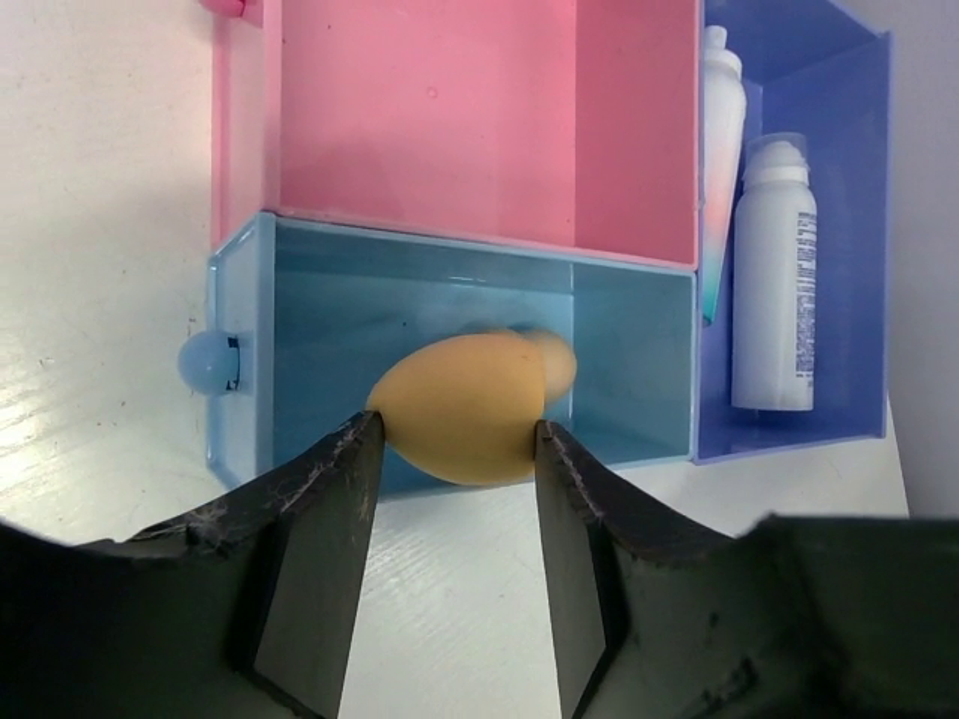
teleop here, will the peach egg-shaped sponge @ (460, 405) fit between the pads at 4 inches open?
Yes

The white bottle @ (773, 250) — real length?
6.2 inches

